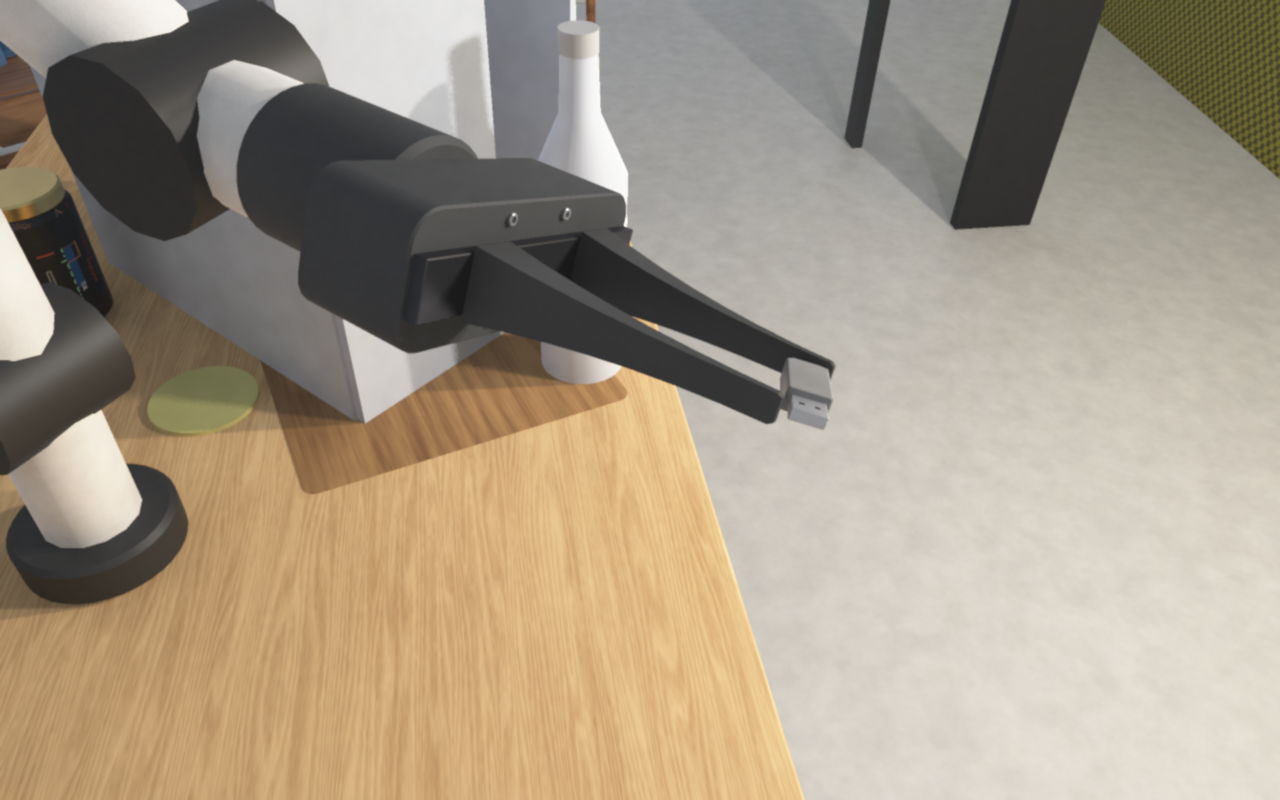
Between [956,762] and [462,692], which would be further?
[956,762]

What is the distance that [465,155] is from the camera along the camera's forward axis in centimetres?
37.8

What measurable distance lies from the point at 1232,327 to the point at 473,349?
238.9cm

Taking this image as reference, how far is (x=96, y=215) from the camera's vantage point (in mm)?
918

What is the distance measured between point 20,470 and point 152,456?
0.166 metres

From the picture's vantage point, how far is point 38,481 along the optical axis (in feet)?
1.940

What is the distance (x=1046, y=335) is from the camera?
2441 mm

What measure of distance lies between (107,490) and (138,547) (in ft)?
0.147

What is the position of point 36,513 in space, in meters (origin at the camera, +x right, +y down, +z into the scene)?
(-0.398, 0.075, 0.614)

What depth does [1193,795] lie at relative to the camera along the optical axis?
1.489 m

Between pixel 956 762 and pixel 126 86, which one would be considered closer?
pixel 126 86

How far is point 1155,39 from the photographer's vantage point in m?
3.920

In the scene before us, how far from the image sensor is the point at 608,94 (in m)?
3.565

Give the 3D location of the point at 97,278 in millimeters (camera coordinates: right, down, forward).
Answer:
(-506, -113, 869)

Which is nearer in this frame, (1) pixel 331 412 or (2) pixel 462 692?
(2) pixel 462 692

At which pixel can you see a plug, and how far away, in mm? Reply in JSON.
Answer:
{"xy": [806, 393], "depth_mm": 302}

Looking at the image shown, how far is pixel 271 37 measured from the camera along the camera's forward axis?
428 millimetres

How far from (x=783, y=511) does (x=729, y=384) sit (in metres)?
1.676
